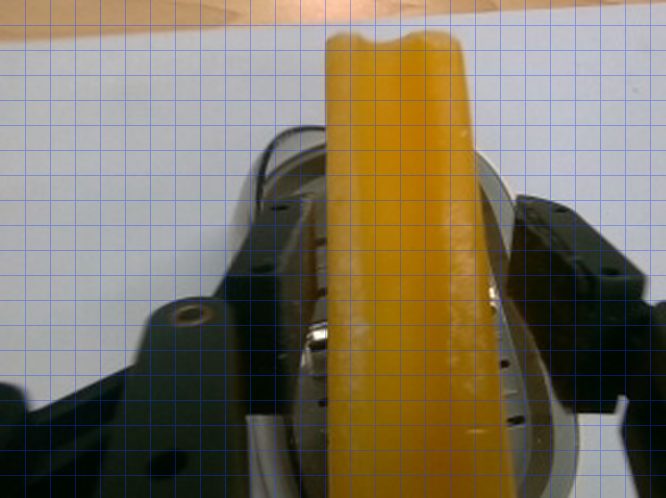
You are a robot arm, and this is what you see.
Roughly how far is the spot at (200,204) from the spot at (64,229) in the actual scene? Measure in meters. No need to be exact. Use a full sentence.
The straight-line distance between the spot at (200,204) and the spot at (64,229) is 0.05 meters.

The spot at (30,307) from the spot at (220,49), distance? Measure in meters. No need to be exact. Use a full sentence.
The spot at (220,49) lies at a distance from the spot at (30,307) of about 0.13 meters.

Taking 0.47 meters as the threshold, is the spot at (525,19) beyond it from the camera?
No

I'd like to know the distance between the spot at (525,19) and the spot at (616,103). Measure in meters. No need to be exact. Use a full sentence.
The real-world distance between the spot at (525,19) and the spot at (616,103) is approximately 0.06 meters.

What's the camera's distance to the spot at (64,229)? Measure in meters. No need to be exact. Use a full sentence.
The range from the camera to the spot at (64,229) is 0.19 meters.

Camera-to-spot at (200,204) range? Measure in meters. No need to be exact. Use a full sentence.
The z-distance from the camera to the spot at (200,204) is 0.20 meters.

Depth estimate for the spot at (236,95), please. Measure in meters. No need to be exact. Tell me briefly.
The spot at (236,95) is at a depth of 0.22 meters.

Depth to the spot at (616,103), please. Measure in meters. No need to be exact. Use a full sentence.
Seen from the camera, the spot at (616,103) lies at a depth of 0.23 meters.

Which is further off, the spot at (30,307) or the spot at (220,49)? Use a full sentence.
When the spot at (30,307) and the spot at (220,49) are compared by camera distance, the farther is the spot at (220,49).

